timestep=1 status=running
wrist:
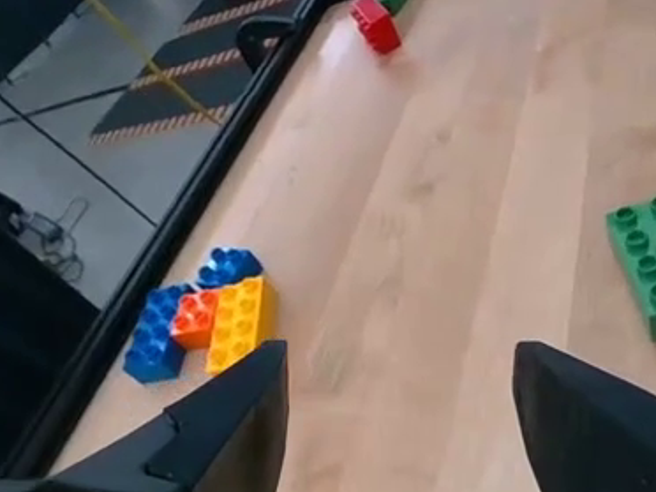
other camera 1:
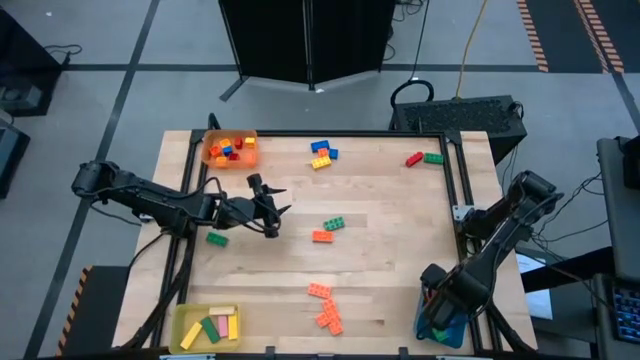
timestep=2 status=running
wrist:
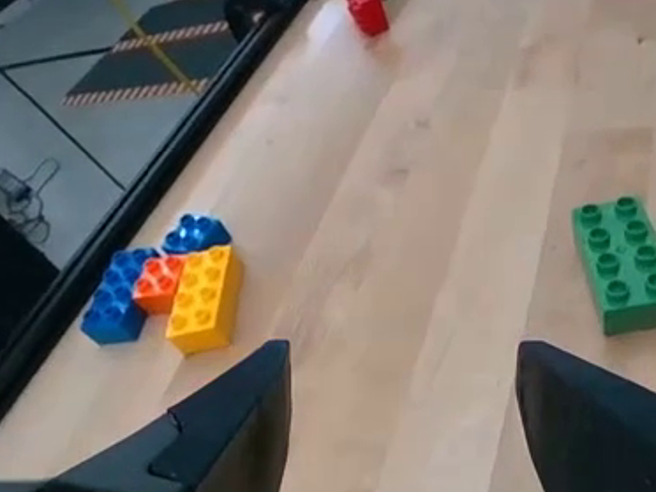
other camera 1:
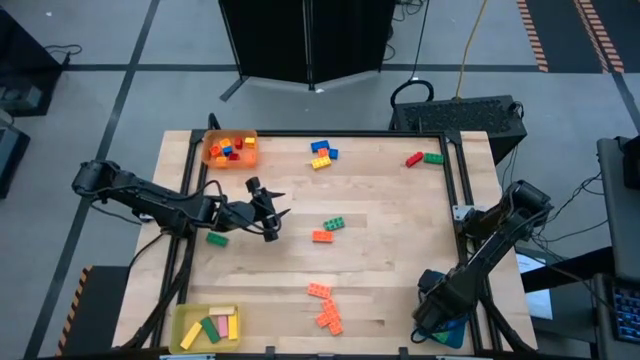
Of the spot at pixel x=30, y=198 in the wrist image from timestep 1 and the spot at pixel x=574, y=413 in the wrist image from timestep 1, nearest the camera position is the spot at pixel x=574, y=413 in the wrist image from timestep 1.
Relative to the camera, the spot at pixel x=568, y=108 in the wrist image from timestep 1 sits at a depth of 0.4 m.
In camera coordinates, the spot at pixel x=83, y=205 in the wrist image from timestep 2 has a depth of 2.3 m.
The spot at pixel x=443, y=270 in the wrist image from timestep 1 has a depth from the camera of 0.3 m.
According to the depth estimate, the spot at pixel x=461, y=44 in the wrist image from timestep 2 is 0.5 m from the camera.
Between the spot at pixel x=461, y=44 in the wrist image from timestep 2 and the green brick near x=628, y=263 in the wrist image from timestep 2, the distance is 0.3 m.
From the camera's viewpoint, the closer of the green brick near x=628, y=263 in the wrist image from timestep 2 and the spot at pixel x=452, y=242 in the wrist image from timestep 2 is the green brick near x=628, y=263 in the wrist image from timestep 2.
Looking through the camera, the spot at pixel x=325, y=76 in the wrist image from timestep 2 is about 0.5 m away.
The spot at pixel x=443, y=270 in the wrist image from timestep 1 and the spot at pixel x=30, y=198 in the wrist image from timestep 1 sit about 3.3 m from each other.
